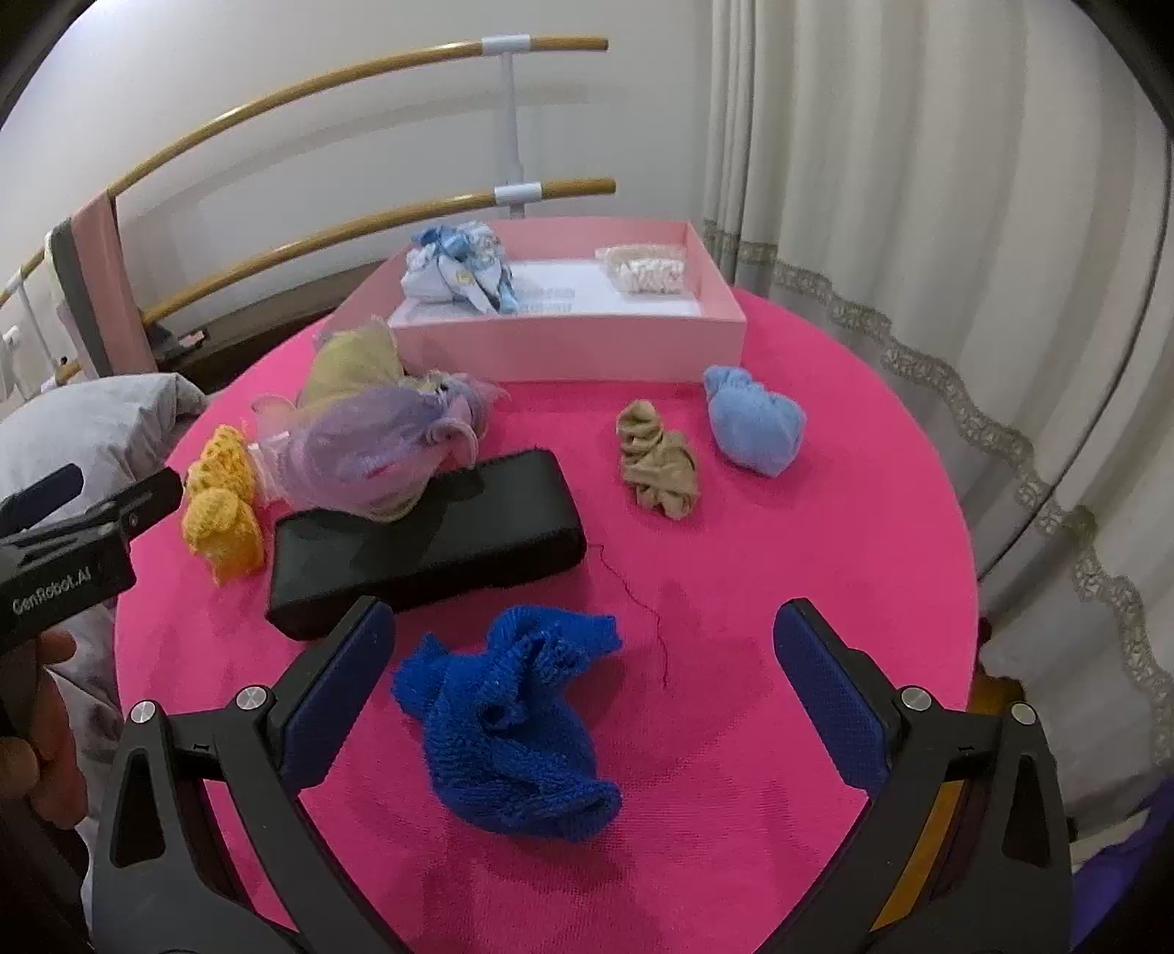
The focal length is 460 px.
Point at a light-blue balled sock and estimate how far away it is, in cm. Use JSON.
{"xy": [752, 422], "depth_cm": 21.1}
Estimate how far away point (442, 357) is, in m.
0.275
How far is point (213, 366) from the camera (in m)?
1.076
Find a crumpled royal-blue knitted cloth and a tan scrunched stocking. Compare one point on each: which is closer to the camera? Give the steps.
Crumpled royal-blue knitted cloth: at (513, 726), depth ~ 11.2 cm
Tan scrunched stocking: at (657, 462), depth ~ 20.3 cm
Compare the depths: 11.2 < 20.3
Answer: crumpled royal-blue knitted cloth
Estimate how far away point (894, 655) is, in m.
0.151
